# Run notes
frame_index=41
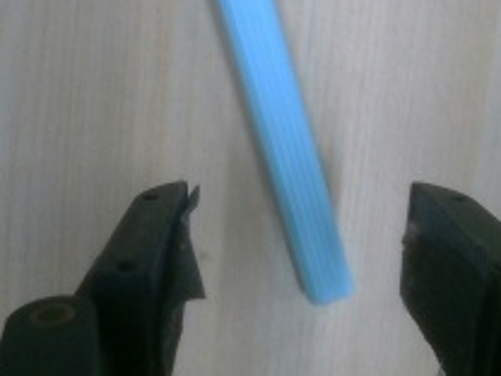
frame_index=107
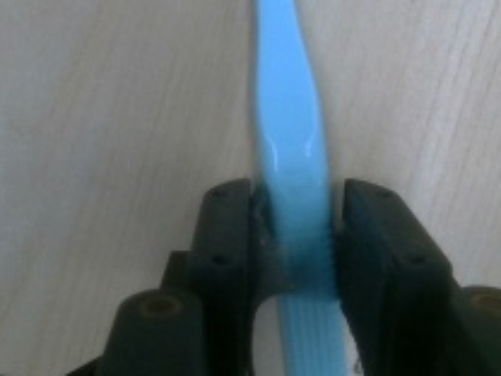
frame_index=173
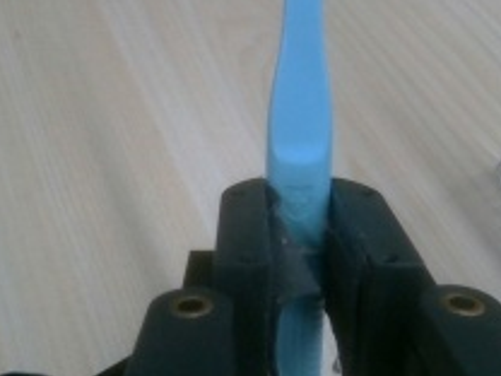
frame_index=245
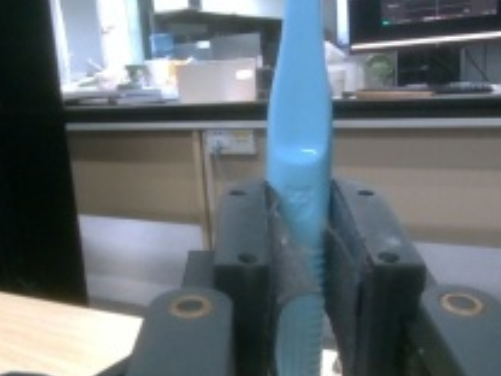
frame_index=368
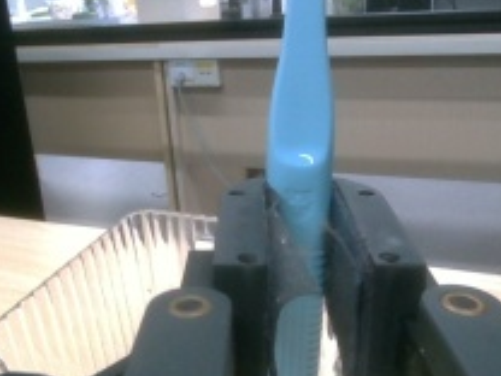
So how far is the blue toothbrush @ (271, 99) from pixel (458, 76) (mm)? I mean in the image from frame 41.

51 millimeters

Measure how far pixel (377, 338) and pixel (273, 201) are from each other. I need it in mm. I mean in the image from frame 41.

53 millimeters

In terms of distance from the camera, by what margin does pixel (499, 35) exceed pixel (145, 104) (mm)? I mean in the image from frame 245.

375 millimeters

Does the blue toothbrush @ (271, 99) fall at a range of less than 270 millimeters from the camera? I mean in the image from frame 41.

Yes

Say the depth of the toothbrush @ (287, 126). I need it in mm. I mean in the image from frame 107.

110 millimeters

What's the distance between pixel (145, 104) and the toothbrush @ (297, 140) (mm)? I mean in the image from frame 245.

1196 millimeters

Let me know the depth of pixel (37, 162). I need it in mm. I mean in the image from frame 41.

131 millimeters

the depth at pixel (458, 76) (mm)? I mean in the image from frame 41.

138 millimeters

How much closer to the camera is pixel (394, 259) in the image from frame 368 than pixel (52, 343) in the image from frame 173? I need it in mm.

102 millimeters

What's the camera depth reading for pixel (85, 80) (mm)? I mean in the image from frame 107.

109 millimeters

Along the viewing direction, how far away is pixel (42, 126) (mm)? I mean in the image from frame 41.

129 millimeters

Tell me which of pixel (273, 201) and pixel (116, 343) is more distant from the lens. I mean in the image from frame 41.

Pixel (273, 201)

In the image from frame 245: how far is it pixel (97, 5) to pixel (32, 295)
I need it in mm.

2720 millimeters

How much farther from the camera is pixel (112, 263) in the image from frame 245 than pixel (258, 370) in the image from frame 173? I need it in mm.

2267 millimeters

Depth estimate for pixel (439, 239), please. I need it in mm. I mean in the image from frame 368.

1847 millimeters

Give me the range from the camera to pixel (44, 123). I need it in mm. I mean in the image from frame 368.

1751 millimeters

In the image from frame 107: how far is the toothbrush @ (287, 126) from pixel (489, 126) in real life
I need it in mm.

41 millimeters

